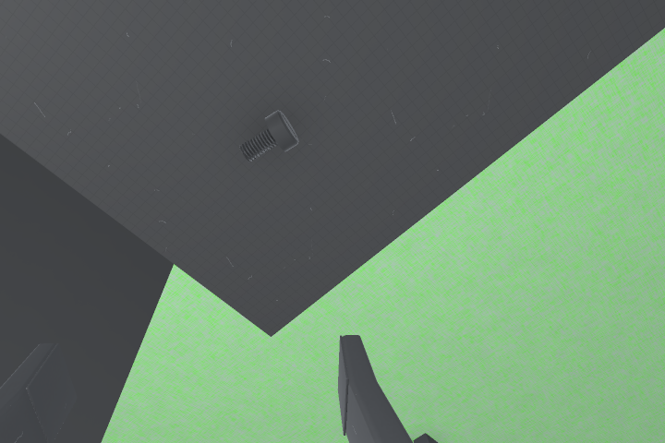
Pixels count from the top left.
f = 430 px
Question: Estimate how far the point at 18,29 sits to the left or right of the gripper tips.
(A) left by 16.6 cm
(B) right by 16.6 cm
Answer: (A)

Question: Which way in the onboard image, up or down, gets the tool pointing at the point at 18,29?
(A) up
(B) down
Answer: (A)

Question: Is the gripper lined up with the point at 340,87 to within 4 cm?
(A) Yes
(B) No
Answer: (B)

